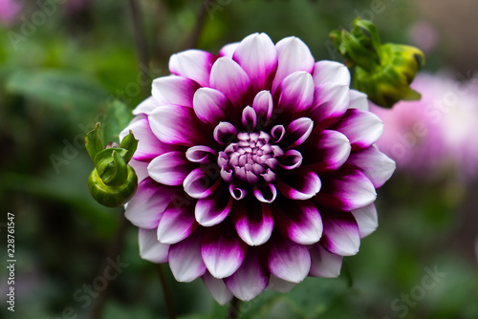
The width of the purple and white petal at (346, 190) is 2.0 centimeters.
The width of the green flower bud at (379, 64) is 2.6 centimeters.
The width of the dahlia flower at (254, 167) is 9.9 centimeters.
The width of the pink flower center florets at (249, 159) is 2.5 centimeters.
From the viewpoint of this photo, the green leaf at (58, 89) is 46.4 centimeters away.
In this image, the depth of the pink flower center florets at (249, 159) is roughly 31.3 centimeters.
